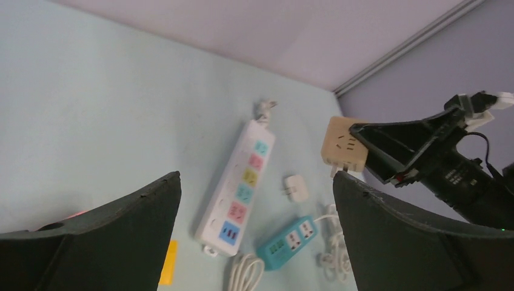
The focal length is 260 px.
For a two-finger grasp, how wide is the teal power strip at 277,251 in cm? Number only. 5.5
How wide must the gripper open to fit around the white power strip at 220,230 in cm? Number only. 7.5
